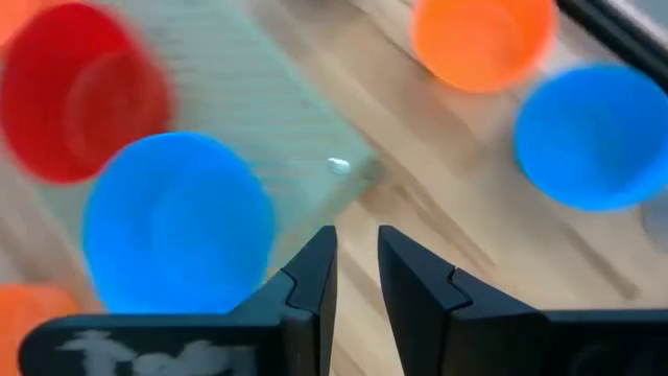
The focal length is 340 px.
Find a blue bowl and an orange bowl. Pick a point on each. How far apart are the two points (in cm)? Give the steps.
Blue bowl: at (592, 121), depth ≈ 31.1 cm
Orange bowl: at (481, 38), depth ≈ 33.7 cm
Difference in the image plane ≈ 12.7 cm
Depth difference = 33.7 - 31.1 = 2.6 cm
Straight-line distance = sqrt(difference in the image plane^2 + depth difference^2) = sqrt(12.7^2 + 2.6^2) = 13.0 cm
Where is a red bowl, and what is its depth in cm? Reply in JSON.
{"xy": [85, 92], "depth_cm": 25.4}
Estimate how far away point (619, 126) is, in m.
0.302
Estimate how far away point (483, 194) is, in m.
0.333
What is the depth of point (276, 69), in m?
0.236
